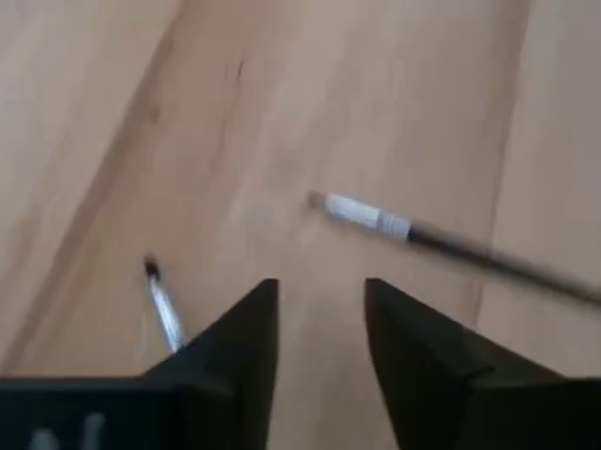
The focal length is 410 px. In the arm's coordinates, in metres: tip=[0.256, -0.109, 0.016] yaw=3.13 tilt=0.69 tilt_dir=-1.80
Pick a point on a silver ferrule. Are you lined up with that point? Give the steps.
Silver ferrule: at (355, 211)
Spot straight below the gripper: (304, 313)
Offset right in the picture ≈ 0.019 m
Offset up in the picture ≈ 0.037 m
Picture right, in the arm's axes = (cos(yaw), sin(yaw)) = (cos(3.13), sin(3.13)) = (-1.000, 0.012)
Picture up, in the arm's axes = (-sin(yaw), cos(yaw)) = (-0.012, -1.000)
Move = offset right × picture right + offset up × picture up = 0.019 × (-1.000, 0.012) + 0.037 × (-0.012, -1.000) = (-0.019, -0.037) m
Goal = tip + move = (0.256, -0.109) + (-0.019, -0.037) = (0.237, -0.146) m
Distance to move = √((-0.019)² + (-0.037)²) = 0.042 m
Lined up (within 0.02 m)? 0.042 ≥ 0.02, so no
